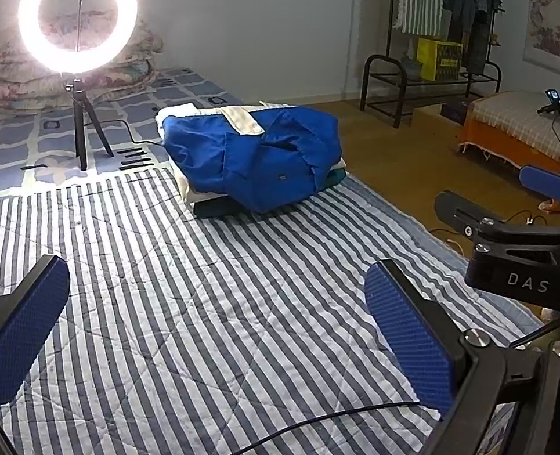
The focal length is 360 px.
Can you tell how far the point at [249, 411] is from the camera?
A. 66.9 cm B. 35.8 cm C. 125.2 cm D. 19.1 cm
B.
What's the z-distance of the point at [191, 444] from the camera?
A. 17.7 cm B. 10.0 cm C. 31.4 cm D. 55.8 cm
C.
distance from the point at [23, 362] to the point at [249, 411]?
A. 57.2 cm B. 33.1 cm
B.
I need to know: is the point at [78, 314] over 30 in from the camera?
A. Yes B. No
B.
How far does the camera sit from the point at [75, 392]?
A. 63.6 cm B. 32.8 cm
B.
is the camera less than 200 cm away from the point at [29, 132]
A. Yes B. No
A.
